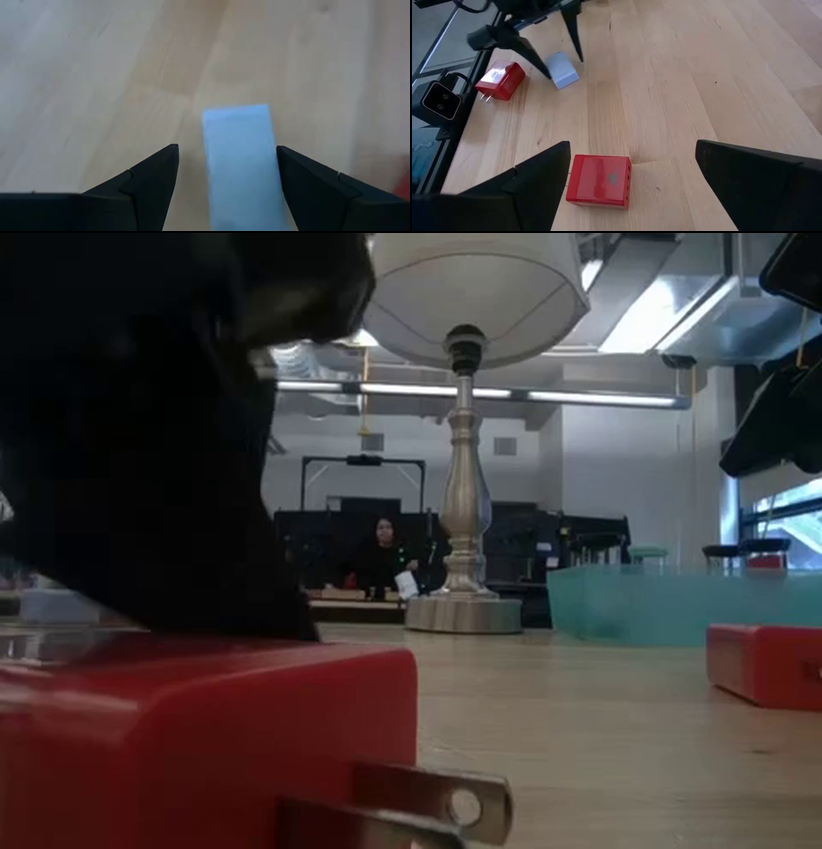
<question>How far must the fingertips go to be at the pale blue block located at 242,160? I need it in cm.</question>
<answer>1.1</answer>
